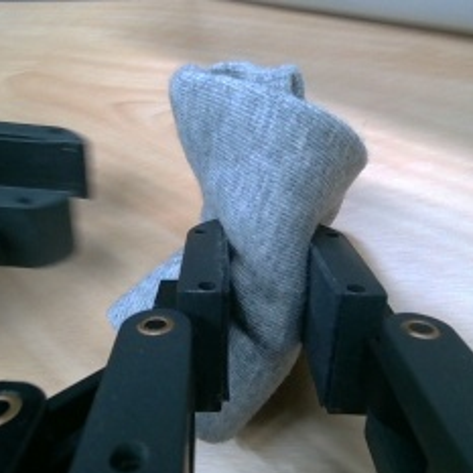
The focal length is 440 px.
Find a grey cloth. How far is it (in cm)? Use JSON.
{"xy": [273, 153], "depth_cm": 8.0}
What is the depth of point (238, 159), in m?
0.084
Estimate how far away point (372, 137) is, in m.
0.145
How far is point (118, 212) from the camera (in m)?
0.175
